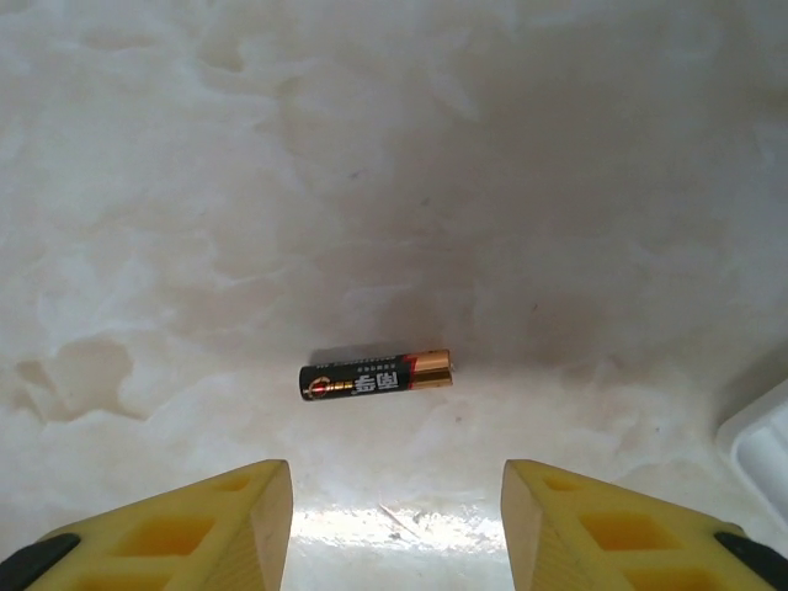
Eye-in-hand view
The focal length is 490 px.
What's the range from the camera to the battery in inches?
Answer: 5.2 inches
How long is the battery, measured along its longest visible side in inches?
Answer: 1.7 inches
